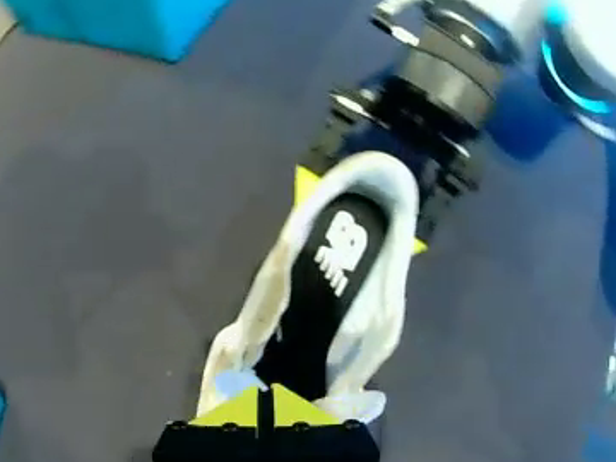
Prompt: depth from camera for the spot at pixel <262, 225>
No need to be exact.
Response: approx. 320 millimeters

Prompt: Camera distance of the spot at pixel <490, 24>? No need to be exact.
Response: approx. 198 millimeters

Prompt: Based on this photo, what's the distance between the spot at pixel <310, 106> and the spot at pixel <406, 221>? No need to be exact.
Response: approx. 183 millimeters

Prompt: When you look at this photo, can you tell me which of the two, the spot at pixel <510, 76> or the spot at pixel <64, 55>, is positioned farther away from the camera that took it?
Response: the spot at pixel <510, 76>

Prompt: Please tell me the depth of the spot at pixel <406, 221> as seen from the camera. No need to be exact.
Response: approx. 235 millimeters

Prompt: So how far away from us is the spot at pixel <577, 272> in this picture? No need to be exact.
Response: approx. 347 millimeters

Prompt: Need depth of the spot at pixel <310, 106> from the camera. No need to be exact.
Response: approx. 358 millimeters

